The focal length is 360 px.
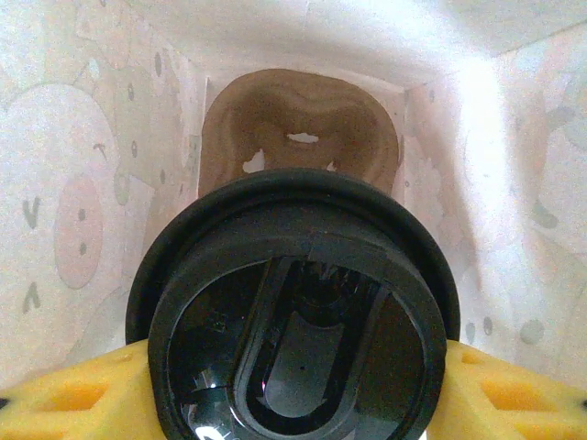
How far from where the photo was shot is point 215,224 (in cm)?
8.9

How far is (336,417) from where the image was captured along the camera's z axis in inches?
3.26

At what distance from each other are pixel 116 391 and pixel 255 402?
0.097 ft

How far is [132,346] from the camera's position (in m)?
0.087

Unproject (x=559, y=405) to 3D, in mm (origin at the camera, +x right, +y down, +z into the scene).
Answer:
(47, 32, 63)

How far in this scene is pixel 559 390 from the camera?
0.221 feet

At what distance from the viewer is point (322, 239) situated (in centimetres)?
7.2

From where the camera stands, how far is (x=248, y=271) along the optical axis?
0.077 m

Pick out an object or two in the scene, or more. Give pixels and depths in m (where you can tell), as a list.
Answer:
- takeout coffee [293,311]: 0.077 m
- brown cardboard tray [298,128]

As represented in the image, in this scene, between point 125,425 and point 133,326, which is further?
point 133,326

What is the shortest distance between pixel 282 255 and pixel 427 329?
3.6 cm

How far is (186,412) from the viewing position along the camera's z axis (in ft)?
0.264

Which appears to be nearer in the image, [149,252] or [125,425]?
[125,425]

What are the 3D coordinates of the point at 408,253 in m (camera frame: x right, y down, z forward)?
(0.029, 0.008, 0.092)

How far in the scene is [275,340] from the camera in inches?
3.07

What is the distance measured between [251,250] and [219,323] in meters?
0.019

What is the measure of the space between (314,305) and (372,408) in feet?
0.097
